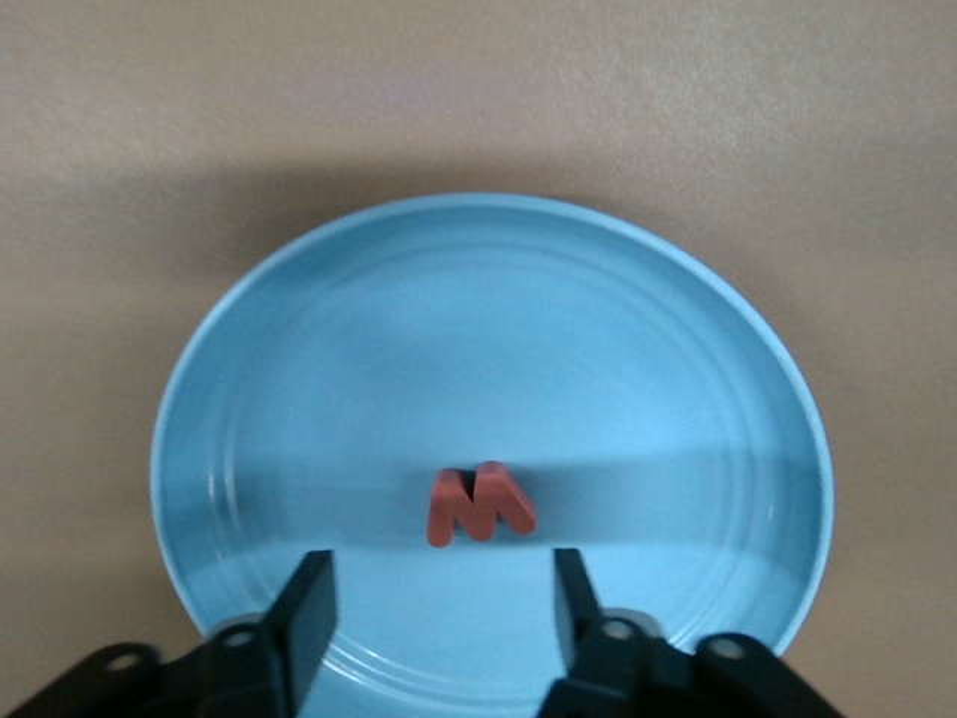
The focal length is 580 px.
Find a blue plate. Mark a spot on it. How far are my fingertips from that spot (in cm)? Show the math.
Where the fingertips would meet: at (443, 572), depth ~ 16.4 cm
Blue plate: at (426, 335), depth ~ 17.0 cm
Ahead = object depth - fingertip depth = 17.0 - 16.4 = 0.6 cm
Right of the fingertips ~ -0.5 cm
Down from the fingertips ~ -6.7 cm
Total distance = sqrt(ahead**2 + right**2 + down**2) = sqrt(0.6**2 + (-0.5)**2 + (-6.7)**2) = 6.7 cm
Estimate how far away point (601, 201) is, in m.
0.159
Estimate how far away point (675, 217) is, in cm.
15.9
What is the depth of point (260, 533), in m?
0.191
